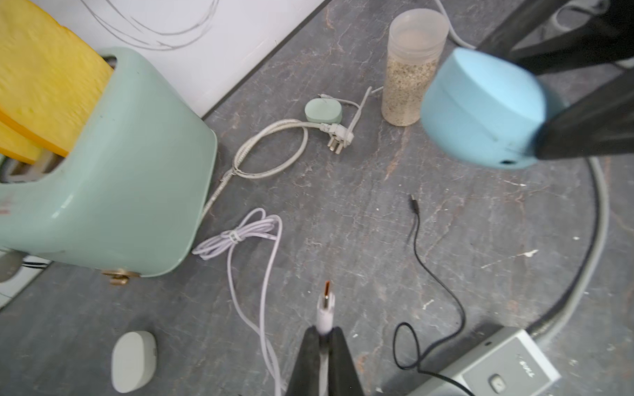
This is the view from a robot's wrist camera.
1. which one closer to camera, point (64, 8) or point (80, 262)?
Point (80, 262).
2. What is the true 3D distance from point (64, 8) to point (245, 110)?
23.3 cm.
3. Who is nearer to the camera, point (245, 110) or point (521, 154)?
Point (521, 154).
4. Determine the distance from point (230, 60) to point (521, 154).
50.8 cm.
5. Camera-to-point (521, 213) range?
28.9 cm.
